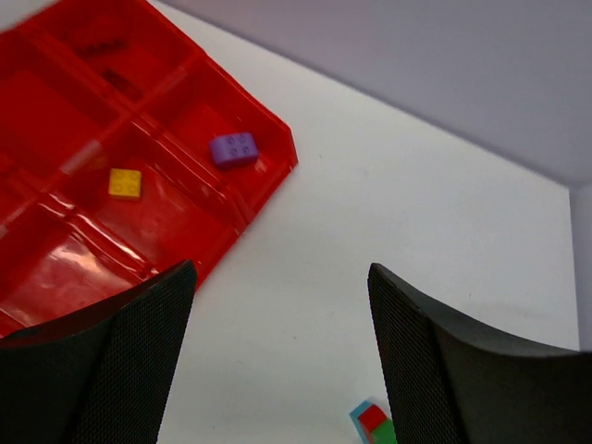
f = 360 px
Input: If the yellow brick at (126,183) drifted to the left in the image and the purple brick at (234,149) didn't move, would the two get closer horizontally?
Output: no
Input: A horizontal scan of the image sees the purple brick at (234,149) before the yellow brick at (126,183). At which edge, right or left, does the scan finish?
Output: left
